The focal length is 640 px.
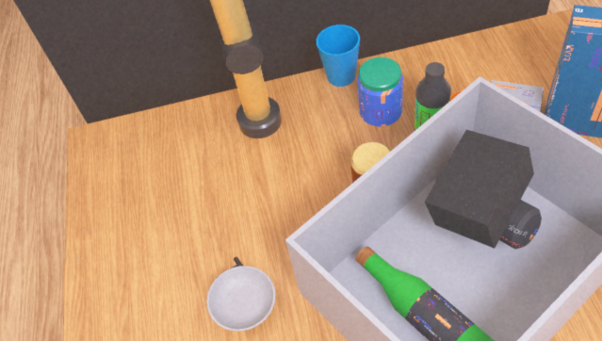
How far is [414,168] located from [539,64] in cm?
39.5

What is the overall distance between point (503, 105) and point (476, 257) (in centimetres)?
23.5

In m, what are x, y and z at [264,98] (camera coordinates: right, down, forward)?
(-0.066, -0.129, 1.143)

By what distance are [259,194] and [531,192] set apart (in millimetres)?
450

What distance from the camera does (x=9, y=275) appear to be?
1.96m

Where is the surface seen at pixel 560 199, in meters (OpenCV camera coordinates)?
(0.404, 0.045, 1.024)

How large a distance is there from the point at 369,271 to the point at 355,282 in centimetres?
4.0

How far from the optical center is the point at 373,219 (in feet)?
3.34

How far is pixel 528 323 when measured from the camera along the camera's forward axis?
0.94m

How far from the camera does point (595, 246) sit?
99.5 cm

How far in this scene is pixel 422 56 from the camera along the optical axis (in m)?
1.27

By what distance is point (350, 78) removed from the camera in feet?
4.05

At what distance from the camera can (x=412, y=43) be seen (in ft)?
4.79

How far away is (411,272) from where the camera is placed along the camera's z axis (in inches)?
39.50

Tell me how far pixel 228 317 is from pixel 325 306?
0.16 metres

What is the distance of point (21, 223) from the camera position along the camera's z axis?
2064 millimetres

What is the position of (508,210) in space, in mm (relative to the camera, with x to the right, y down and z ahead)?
(283, 55, 896)
